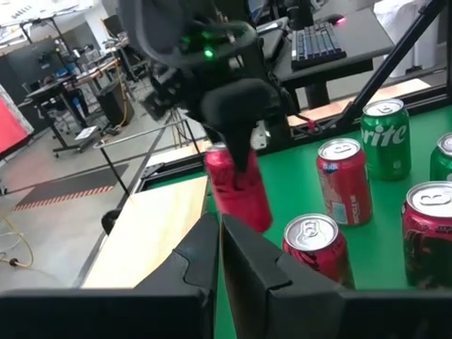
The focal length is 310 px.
> Which side edge of the frame is the red Coca-Cola can located at 342,158 farthest from: right or left? Return JSON.
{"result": "left"}
> To have a horizontal scan of the image reach the red Coca-Cola can located at 342,158 before the red cola can located at 239,191, should it begin at the right or left edge? Return JSON.
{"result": "right"}
